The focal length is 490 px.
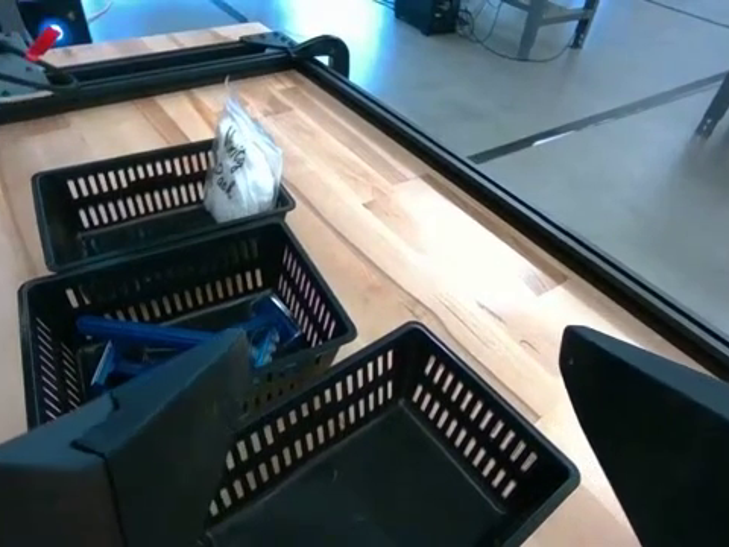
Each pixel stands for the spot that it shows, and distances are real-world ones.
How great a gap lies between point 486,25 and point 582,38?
656 mm

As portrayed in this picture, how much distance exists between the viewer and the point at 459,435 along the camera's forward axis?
266 millimetres

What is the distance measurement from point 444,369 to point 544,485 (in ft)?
0.235

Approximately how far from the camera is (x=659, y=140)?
2.433 m

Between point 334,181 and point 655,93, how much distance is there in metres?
3.119

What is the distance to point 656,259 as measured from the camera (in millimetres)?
1756

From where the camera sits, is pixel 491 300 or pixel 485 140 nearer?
pixel 491 300

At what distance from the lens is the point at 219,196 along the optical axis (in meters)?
0.368

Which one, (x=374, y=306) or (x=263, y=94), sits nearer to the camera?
(x=374, y=306)

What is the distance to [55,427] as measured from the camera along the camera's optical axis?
0.064 meters

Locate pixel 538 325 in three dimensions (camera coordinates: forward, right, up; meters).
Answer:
(0.349, 0.123, -0.037)

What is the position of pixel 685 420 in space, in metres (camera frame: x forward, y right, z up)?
(0.071, 0.047, -0.021)

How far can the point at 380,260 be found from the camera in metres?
0.387

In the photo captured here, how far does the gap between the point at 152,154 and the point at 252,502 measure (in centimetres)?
26.5

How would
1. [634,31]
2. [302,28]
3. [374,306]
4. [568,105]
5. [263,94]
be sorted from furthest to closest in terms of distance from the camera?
[634,31]
[302,28]
[568,105]
[263,94]
[374,306]

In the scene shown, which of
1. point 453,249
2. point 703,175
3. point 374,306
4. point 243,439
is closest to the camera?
point 243,439

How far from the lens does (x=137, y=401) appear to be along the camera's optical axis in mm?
71

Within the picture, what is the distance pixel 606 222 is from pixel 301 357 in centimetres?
192.5

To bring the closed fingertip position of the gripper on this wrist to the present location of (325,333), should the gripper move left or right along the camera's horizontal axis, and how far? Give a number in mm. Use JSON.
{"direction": "left", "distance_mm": 34}

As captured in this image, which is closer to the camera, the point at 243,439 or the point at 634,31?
the point at 243,439

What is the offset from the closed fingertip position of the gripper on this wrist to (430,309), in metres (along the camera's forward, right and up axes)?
(0.244, 0.035, -0.008)

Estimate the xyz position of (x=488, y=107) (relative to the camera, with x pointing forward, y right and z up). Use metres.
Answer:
(2.558, 0.645, 0.867)

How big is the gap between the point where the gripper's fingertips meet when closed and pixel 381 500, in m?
0.171

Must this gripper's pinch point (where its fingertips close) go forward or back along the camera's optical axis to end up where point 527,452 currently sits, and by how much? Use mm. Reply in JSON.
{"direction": "forward", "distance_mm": 123}

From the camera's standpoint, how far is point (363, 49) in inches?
119.60

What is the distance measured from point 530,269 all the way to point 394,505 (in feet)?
0.724

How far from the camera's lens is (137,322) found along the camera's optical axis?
0.944ft
